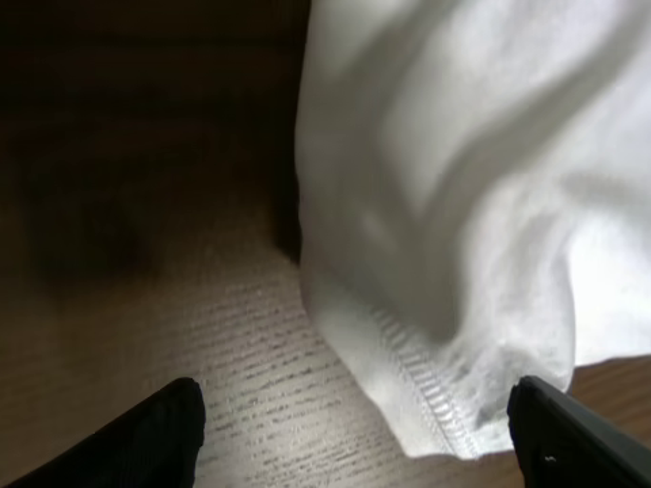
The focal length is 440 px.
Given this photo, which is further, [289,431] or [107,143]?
[289,431]

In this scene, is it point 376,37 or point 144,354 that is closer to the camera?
point 376,37

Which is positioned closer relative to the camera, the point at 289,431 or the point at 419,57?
the point at 419,57

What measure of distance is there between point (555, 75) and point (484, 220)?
47 millimetres

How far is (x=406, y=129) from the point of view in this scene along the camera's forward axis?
0.358 feet

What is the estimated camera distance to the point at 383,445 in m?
0.16

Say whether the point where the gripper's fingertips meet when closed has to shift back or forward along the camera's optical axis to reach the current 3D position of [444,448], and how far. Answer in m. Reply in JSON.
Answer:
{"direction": "forward", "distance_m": 0.024}

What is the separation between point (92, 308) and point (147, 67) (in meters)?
0.07

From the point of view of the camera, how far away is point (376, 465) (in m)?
0.16

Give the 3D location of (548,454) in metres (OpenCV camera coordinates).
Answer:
(0.041, 0.039, 0.078)

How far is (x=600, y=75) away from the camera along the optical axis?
11.6cm

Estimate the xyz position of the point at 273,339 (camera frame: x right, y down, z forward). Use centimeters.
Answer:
(-1.6, 3.1, 14.3)

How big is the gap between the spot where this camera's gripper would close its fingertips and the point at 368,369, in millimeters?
20

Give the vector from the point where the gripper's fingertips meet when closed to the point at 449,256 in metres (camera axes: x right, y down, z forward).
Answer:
(0.024, -0.031, 0.012)

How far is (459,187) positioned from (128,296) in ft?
0.32

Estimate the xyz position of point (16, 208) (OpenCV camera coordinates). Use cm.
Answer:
(-7.9, -0.9, 11.9)

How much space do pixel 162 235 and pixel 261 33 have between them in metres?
0.06

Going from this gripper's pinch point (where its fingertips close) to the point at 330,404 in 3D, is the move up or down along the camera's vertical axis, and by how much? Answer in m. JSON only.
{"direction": "down", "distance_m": 0.021}

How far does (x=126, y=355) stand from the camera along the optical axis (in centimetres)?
13.2

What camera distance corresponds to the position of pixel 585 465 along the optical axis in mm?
65

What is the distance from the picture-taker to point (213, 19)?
12.3 cm

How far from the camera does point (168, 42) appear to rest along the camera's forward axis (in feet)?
0.40

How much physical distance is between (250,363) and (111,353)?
0.04 m

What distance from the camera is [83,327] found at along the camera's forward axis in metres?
0.13

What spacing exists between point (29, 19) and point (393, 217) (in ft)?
0.34
